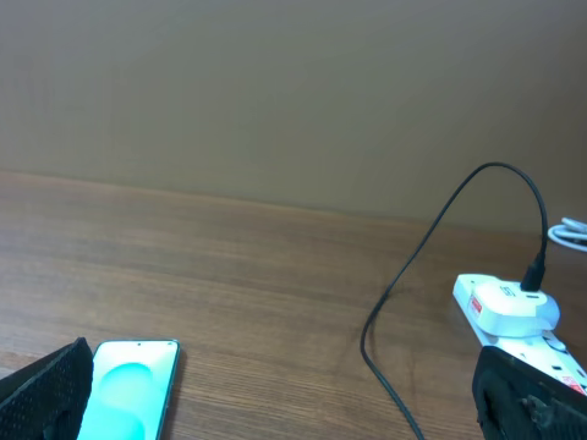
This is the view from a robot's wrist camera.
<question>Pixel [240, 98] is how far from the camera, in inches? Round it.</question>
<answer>Pixel [240, 98] sits about 23 in away.</answer>
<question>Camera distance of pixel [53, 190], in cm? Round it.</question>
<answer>About 63 cm.</answer>
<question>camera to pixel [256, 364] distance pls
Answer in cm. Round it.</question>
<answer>It's about 33 cm away.</answer>
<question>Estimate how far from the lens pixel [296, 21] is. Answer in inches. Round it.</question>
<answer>I'd say 21 in.</answer>
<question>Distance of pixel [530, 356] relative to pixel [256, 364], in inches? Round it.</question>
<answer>That's roughly 9 in.</answer>
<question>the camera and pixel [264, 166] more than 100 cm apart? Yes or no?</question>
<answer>no</answer>
